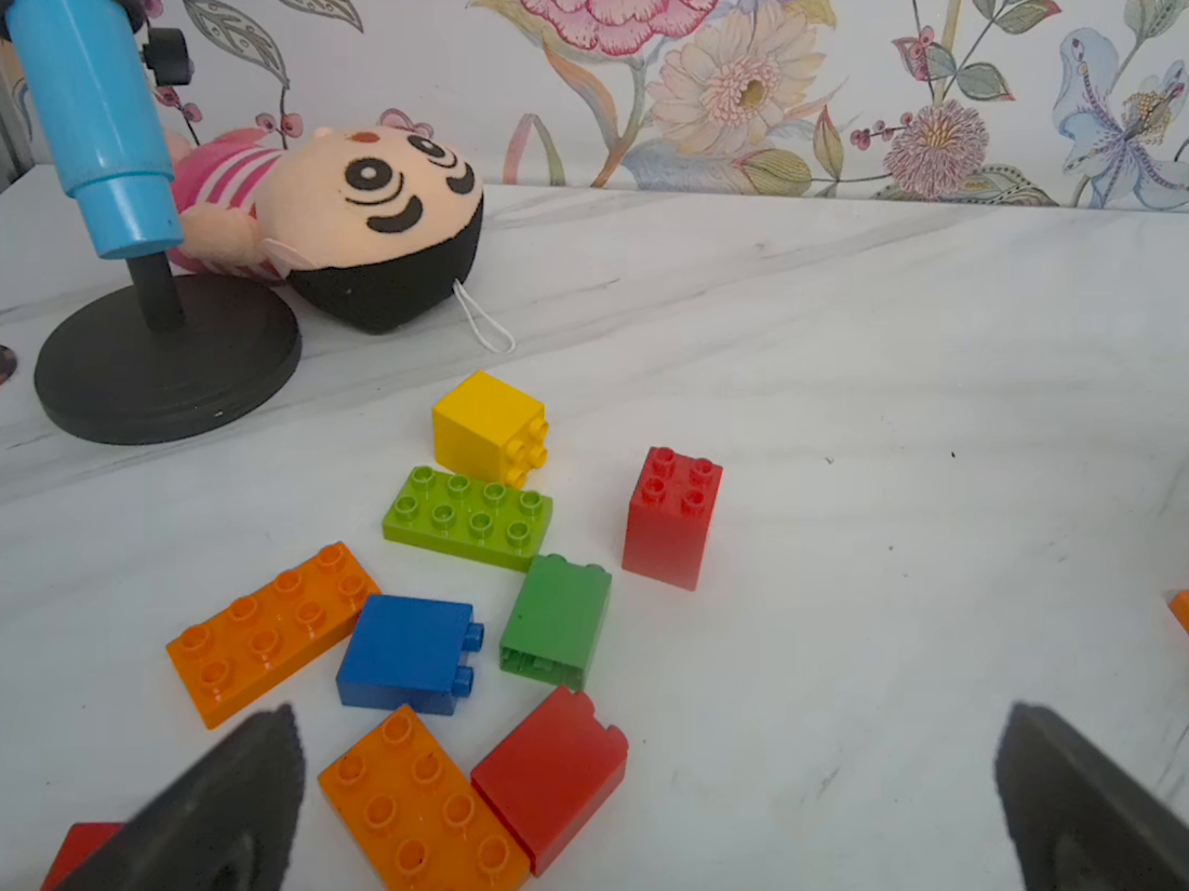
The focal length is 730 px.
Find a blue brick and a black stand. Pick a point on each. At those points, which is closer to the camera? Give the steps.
Blue brick: at (414, 638), depth ≈ 25.0 cm
Black stand: at (176, 350), depth ≈ 34.6 cm
Compare the depths: 25.0 < 34.6
Closer to the camera: blue brick
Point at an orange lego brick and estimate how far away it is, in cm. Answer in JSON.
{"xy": [436, 840], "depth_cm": 21.0}
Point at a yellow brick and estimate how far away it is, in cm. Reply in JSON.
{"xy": [485, 418], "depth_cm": 31.3}
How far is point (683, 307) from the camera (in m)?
0.46
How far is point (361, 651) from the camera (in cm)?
24.5
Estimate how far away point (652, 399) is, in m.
0.39
